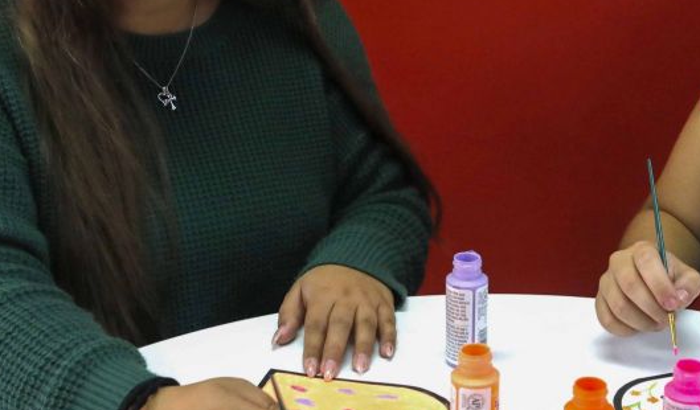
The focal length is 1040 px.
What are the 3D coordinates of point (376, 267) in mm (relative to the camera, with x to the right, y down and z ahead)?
(38, 84, 1420)

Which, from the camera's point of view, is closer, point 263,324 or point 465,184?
point 263,324

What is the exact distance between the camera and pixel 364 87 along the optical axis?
1.64 m

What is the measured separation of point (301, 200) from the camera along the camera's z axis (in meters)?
1.55

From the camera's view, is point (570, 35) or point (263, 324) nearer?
point (263, 324)

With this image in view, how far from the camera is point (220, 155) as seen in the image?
1.51 m

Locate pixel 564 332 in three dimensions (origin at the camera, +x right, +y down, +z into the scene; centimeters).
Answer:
(26, 16, 127)

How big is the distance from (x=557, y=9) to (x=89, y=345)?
1.08 metres

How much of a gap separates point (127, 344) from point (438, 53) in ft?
3.07

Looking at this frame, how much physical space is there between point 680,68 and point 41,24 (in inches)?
43.3

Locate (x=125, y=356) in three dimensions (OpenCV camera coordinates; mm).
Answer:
(-228, 155, 1144)

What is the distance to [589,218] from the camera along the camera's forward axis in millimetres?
2000

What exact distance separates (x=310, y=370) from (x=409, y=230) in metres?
0.40

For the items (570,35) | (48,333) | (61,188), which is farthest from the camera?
(570,35)

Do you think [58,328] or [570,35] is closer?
[58,328]

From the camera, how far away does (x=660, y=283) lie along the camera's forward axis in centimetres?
116

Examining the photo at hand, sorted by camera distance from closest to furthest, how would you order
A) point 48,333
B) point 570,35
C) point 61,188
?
point 48,333 < point 61,188 < point 570,35

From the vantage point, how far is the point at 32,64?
54.5 inches

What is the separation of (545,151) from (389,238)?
567 mm

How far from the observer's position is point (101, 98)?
4.60 feet

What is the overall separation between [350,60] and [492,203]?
50cm

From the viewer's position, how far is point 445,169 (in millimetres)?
2009

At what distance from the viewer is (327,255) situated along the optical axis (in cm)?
144
